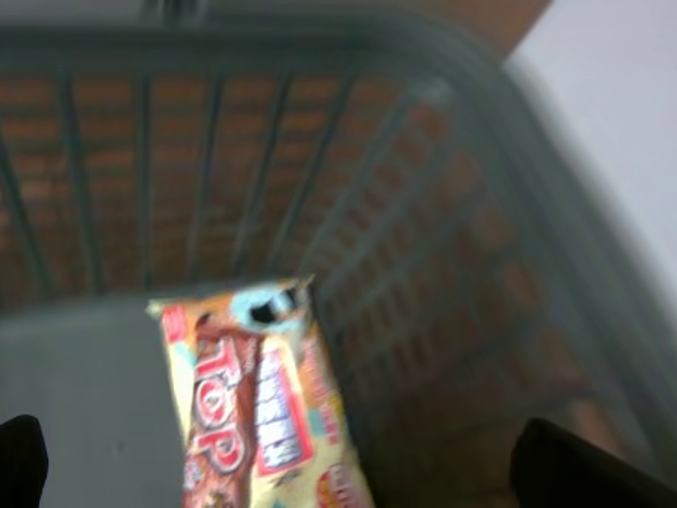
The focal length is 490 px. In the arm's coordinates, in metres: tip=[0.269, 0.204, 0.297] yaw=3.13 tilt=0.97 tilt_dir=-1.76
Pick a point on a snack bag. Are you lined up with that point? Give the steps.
Snack bag: at (312, 505)
Where the gripper would land, going straight down: (171, 506)
Error right in the picture ≈ 0.090 m
Error up in the picture ≈ 0.001 m
Picture right, in the arm's axes = (cos(yaw), sin(yaw)) = (cos(3.13), sin(3.13)) = (-1.000, 0.012)
Picture up, in the arm's axes = (-sin(yaw), cos(yaw)) = (-0.012, -1.000)
Move = error right × picture right + error up × picture up = 0.090 × (-1.000, 0.012) + 0.001 × (-0.012, -1.000) = (-0.090, 0.000) m
New position = tip + move = (0.269, 0.204) + (-0.090, 0.000) = (0.179, 0.204) m
Distance to move = √((-0.090)² + 0.000²) = 0.090 m
Lined up (within 0.02 m)? 0.090 ≥ 0.02, so no
